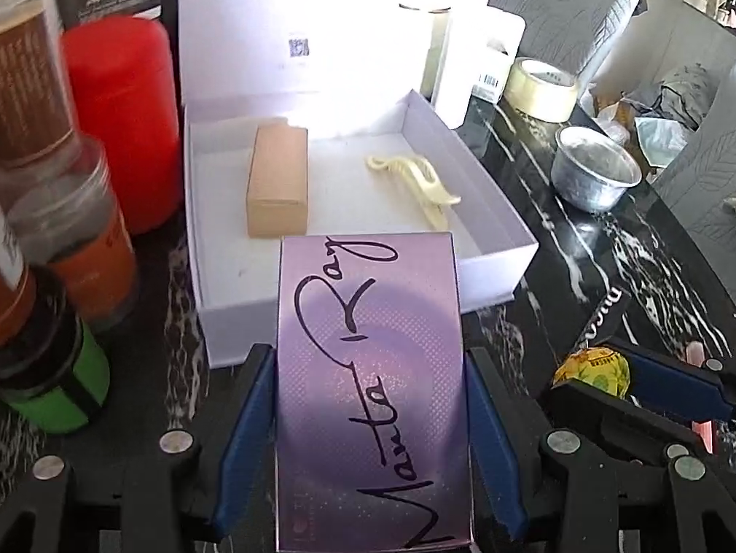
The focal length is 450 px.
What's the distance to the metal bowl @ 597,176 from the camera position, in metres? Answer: It's roughly 0.372 metres from the lens.
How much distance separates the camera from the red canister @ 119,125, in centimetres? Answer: Looks like 25.3 centimetres.
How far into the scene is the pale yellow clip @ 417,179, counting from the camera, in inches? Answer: It's about 14.0 inches away.
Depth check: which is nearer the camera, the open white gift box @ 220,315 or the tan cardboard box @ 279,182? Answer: Going with the open white gift box.
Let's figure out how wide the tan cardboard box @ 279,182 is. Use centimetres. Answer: Probably around 4.5 centimetres.
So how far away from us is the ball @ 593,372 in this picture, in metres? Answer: Estimated at 0.130 metres.
